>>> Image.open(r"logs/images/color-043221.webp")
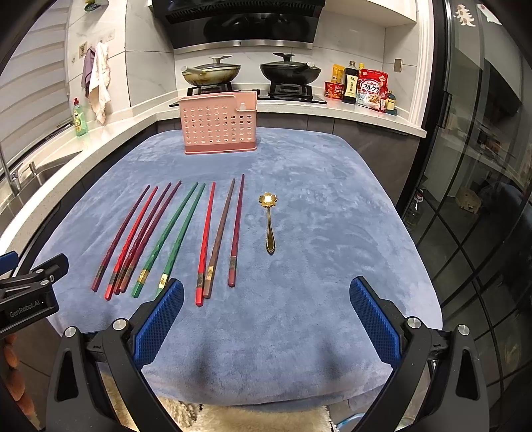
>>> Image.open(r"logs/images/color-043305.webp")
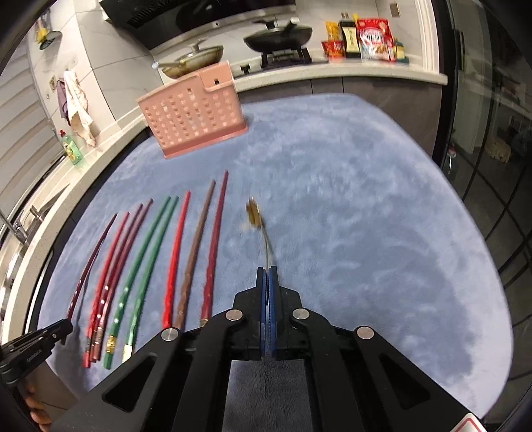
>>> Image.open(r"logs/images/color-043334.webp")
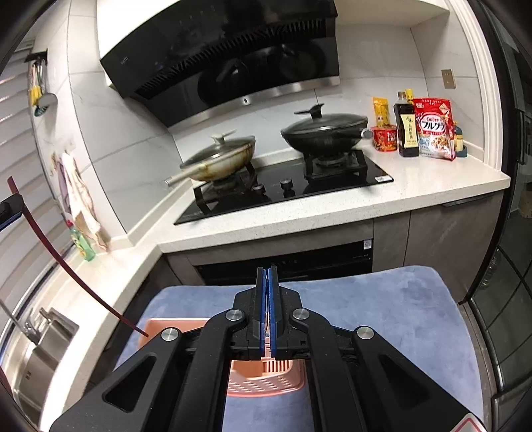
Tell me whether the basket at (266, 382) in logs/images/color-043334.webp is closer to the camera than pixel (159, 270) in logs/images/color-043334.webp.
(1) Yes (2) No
1
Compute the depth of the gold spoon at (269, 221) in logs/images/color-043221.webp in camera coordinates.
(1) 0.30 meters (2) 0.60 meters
1
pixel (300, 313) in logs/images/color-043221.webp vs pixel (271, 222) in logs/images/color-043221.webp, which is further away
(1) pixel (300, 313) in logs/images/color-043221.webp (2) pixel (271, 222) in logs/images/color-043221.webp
2
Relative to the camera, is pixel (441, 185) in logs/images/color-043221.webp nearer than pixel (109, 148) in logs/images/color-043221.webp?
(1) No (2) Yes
1
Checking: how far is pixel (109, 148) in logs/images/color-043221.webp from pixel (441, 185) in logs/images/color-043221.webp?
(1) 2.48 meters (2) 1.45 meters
1
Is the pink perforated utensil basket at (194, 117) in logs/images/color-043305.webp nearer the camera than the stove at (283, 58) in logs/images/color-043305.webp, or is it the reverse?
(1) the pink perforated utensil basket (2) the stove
1
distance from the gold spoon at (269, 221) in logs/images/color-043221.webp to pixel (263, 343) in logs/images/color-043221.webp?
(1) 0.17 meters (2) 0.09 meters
1
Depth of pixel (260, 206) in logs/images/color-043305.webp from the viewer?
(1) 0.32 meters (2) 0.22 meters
2
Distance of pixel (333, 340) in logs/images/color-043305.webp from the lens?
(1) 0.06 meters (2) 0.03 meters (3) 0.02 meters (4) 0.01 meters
1
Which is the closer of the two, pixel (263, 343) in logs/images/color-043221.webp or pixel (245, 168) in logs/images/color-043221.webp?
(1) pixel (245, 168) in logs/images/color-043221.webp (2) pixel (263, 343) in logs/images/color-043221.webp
2
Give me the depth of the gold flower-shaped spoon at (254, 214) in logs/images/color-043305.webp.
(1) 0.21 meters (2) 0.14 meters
1
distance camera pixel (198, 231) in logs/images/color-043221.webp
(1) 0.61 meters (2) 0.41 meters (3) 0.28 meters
3
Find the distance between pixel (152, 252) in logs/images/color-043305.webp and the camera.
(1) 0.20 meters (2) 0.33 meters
1
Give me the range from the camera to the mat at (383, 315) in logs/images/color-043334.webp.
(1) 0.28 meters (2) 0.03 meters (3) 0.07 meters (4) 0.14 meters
1
